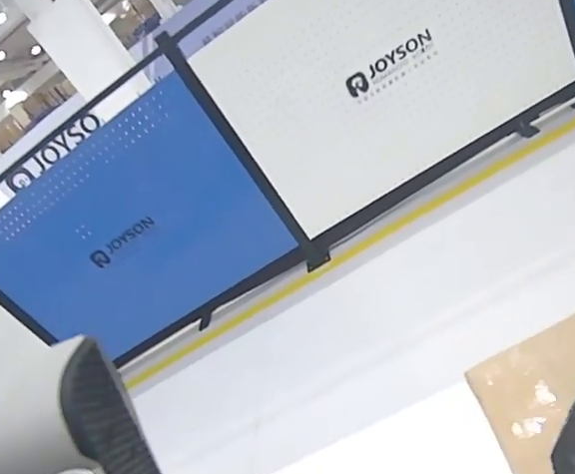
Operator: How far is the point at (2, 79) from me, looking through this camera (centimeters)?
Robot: 626.7 cm
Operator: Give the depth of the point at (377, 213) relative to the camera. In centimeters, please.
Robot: 248.5 cm
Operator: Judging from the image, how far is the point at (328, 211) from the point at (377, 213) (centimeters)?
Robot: 25.0 cm
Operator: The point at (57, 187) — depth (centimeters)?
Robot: 225.1 cm
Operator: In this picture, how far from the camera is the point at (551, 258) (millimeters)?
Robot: 1488 mm
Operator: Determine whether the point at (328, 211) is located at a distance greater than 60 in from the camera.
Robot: yes
